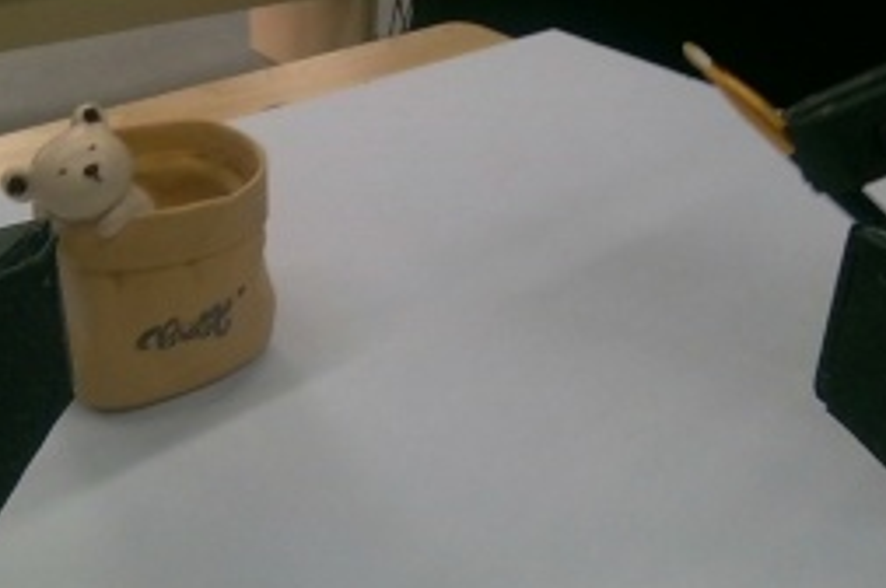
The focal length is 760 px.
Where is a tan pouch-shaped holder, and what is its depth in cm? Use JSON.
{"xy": [169, 299], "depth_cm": 24.1}
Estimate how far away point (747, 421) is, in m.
0.272
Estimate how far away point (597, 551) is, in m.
0.225
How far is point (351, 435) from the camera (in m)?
0.259
